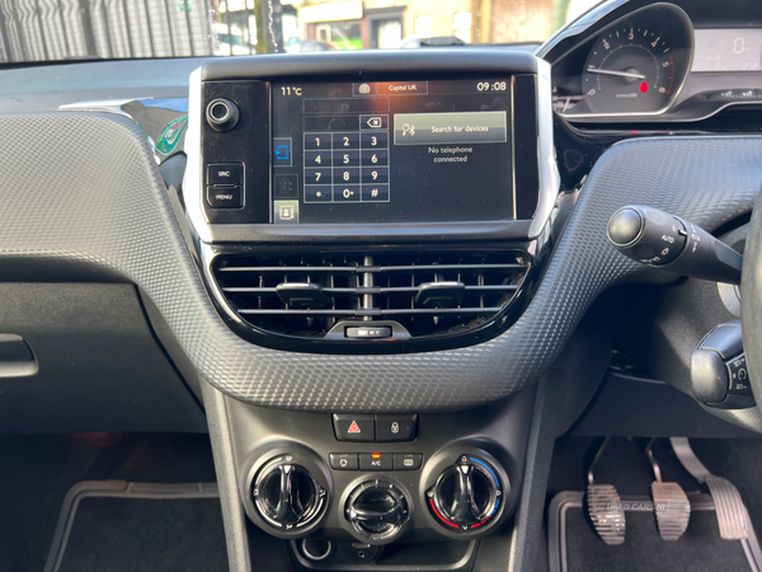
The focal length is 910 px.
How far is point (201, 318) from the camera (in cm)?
61.1
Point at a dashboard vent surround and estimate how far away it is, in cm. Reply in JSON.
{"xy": [370, 291], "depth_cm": 58.8}
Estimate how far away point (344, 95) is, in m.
0.59
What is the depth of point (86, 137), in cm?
67.0
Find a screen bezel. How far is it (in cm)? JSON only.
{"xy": [390, 71], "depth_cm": 59.1}
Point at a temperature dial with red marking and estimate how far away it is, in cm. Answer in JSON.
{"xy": [466, 495], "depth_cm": 60.9}
